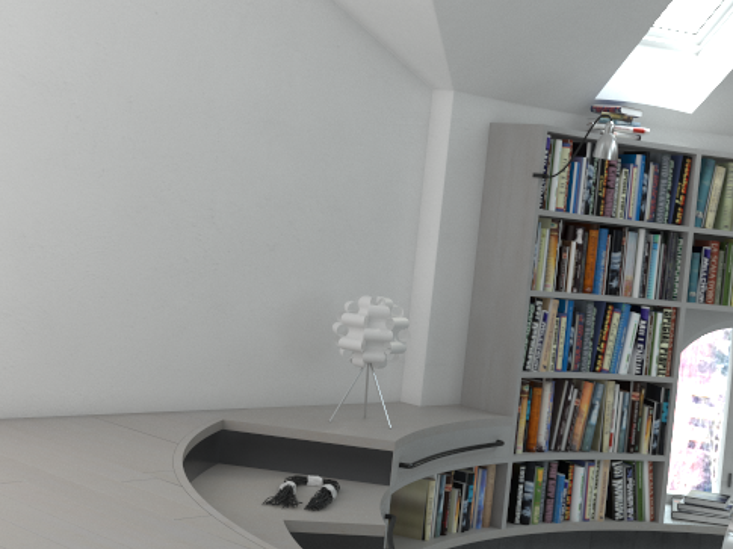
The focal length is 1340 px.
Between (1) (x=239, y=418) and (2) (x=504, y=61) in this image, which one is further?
(2) (x=504, y=61)

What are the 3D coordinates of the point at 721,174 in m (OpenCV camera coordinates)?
(1.79, -0.50, 6.63)

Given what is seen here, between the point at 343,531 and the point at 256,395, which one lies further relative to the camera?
the point at 256,395

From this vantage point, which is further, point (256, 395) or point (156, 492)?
point (256, 395)

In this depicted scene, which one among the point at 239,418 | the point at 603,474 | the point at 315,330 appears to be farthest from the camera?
the point at 603,474

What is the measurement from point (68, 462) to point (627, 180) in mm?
3279

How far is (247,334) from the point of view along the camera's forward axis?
569cm

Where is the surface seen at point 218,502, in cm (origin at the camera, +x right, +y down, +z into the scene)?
(-50, 78, 471)

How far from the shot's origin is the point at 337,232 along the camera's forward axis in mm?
5973

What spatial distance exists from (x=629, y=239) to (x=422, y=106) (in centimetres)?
125

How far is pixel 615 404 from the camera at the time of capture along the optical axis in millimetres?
6600

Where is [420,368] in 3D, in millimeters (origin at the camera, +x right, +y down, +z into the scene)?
(257, 435, 6277)

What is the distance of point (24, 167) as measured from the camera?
16.1ft

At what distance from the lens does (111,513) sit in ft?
12.1

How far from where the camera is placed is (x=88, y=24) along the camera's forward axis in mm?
5022

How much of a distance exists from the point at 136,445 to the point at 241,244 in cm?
119

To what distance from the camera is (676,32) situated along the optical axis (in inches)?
262

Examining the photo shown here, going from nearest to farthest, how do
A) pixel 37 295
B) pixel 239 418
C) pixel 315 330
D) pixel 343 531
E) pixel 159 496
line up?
1. pixel 159 496
2. pixel 343 531
3. pixel 37 295
4. pixel 239 418
5. pixel 315 330

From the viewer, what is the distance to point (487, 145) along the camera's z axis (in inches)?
252

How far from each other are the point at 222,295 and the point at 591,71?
2.13 meters

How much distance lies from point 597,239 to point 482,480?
50.8 inches

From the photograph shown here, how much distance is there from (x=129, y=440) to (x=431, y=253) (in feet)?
6.50

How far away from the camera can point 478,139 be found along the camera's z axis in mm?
6351
